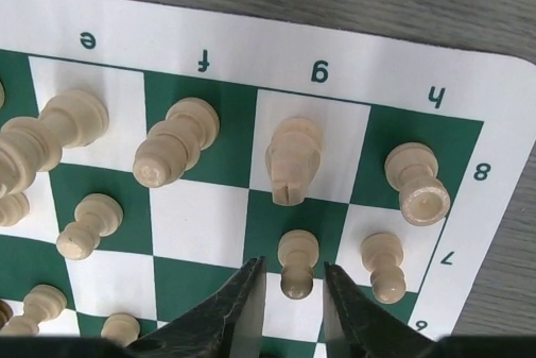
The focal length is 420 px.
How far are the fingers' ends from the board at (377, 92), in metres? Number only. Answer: 0.067
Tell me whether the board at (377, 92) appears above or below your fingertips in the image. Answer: above
